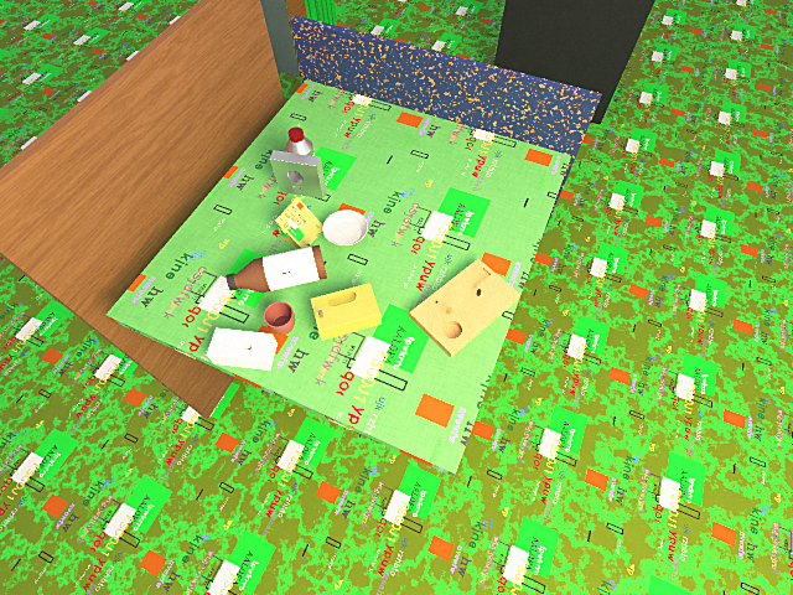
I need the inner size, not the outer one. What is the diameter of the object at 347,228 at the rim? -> 0.09 metres
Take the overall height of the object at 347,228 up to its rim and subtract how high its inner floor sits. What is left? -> 0.02 metres
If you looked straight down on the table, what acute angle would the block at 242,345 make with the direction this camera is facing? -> 82°
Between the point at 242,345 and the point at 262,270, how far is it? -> 0.14 metres
